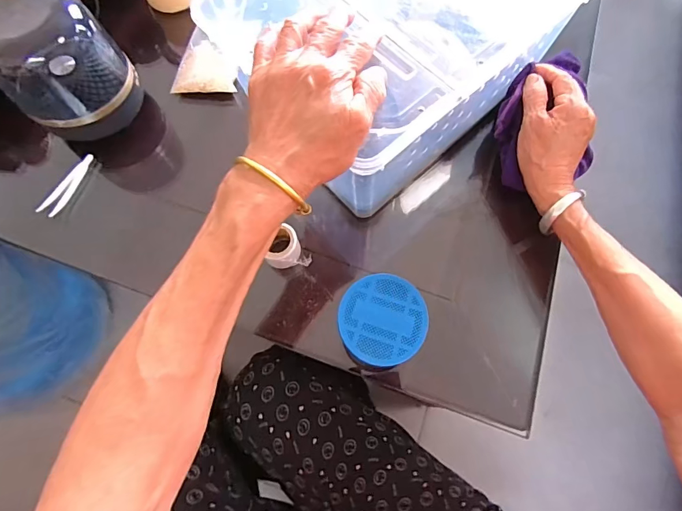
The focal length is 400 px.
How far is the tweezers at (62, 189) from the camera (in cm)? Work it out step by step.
Edges: (92, 154), (38, 213)
Real size across the view ≈ 8.2 cm
Apparent size = √((92 - 38)² + (213 - 154)²) = 80 px
Depth = focal length × real size / apparent size = 400 × 8.2 / 80 = 41.0 cm
